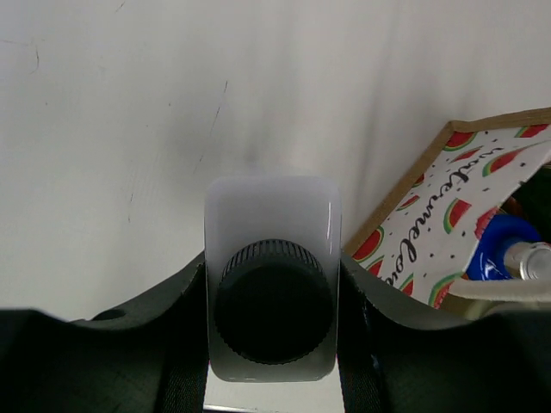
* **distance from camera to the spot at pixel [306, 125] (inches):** 13
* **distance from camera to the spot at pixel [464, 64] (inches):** 14
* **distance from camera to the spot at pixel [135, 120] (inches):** 12
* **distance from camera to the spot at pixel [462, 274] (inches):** 8
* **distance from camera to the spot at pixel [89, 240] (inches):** 12
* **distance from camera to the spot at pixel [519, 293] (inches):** 6
